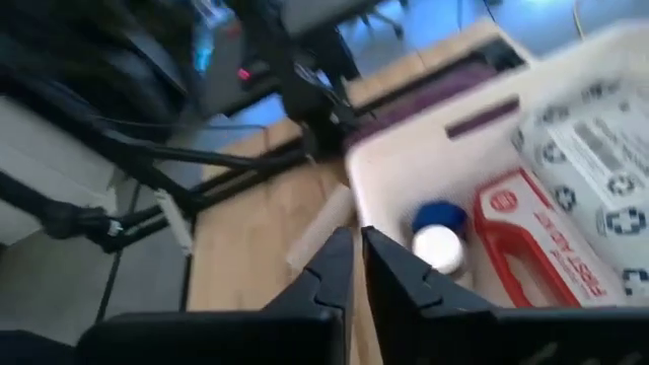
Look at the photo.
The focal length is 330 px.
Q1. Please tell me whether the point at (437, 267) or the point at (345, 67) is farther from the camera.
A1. the point at (345, 67)

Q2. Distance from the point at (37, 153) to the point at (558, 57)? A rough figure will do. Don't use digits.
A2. three thousand four hundred seventy-seven millimetres

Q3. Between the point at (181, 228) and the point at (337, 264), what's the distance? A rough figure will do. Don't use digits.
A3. seven hundred twenty millimetres

